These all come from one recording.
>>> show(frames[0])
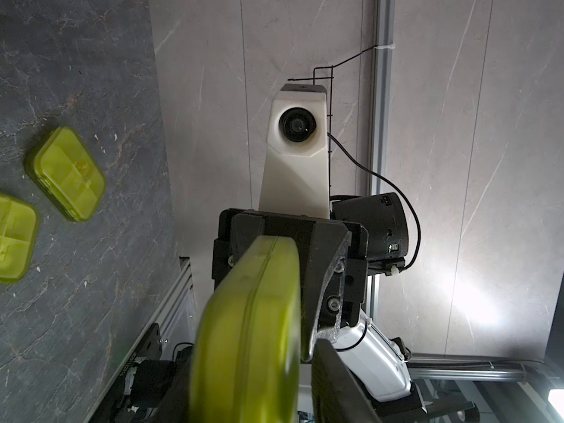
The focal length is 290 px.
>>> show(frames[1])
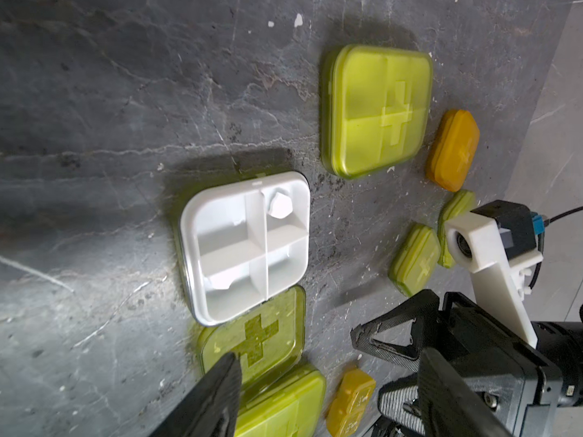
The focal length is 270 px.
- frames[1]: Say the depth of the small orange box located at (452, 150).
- Approx. 24.6 cm
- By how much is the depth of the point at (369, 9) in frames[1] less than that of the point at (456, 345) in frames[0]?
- 66.6 cm
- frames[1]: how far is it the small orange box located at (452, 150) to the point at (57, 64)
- Approx. 27.4 cm
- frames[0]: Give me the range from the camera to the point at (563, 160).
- Approx. 67.5 cm
